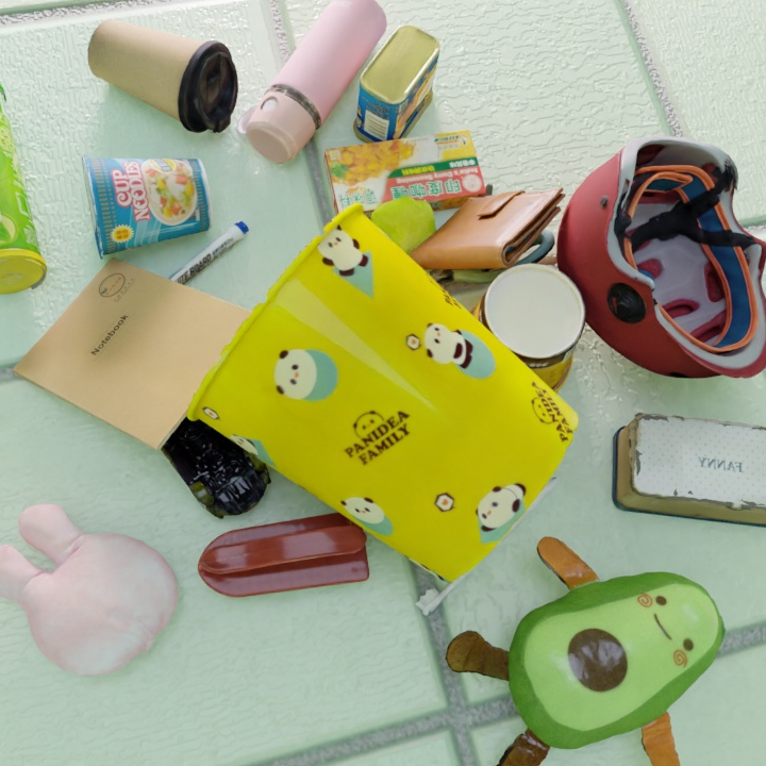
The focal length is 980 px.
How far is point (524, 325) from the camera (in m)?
0.857
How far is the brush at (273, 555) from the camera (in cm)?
84.4
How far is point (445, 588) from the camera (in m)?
0.887
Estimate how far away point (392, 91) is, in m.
0.982
